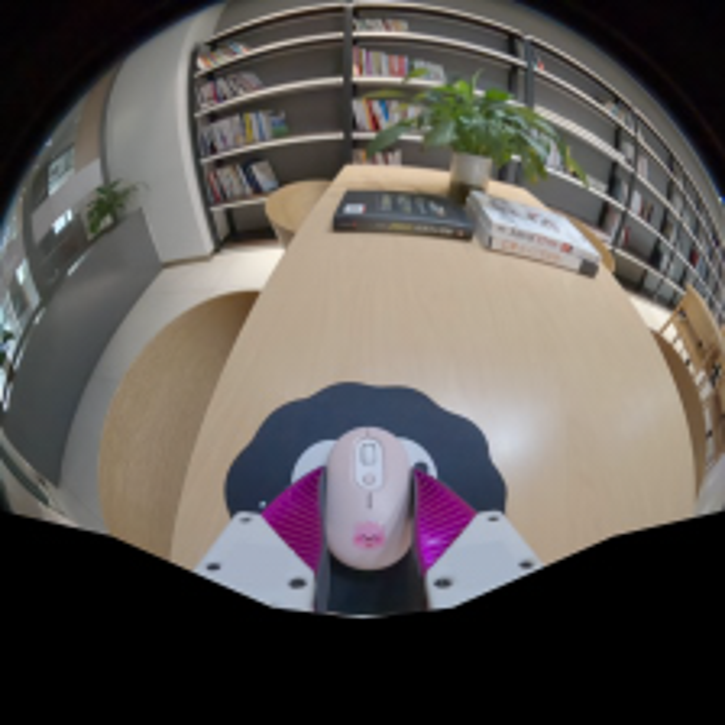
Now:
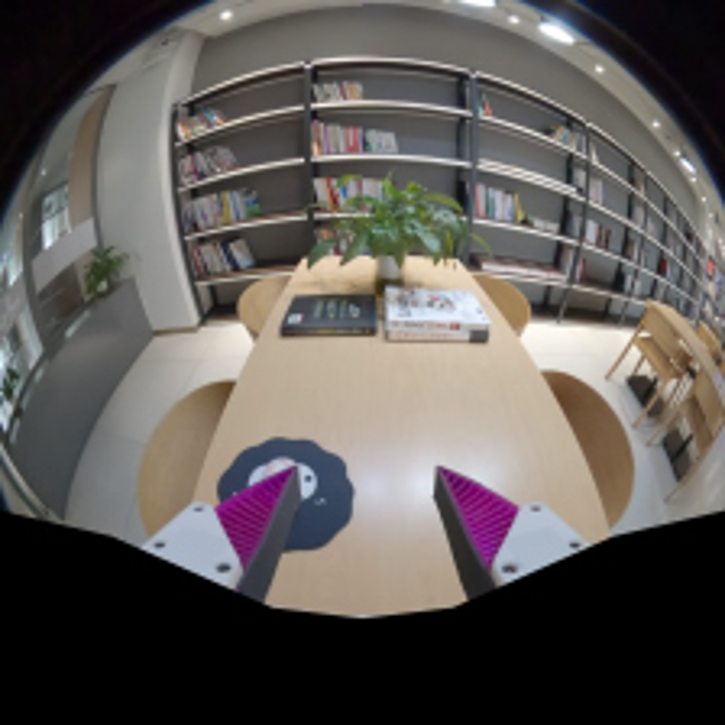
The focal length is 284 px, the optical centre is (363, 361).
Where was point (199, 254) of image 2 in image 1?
[215, 177]
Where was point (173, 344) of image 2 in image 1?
[183, 275]
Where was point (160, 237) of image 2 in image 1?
[173, 163]
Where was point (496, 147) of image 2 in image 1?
[549, 101]
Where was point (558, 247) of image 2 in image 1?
[604, 209]
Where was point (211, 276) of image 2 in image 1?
[229, 200]
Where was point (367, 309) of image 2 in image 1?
[454, 209]
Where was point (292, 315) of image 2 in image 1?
[349, 205]
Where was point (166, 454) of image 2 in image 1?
[147, 410]
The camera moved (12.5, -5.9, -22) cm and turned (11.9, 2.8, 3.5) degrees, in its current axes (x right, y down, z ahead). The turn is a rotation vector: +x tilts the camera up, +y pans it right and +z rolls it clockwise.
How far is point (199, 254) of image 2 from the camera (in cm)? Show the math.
Match in image 1: (215, 177)
Lens distortion: too large to triangulate
Depth ≈ 200.6 cm
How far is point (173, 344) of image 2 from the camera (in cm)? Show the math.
Match in image 1: (183, 275)
Lens distortion: too large to triangulate
Depth ≈ 212.2 cm
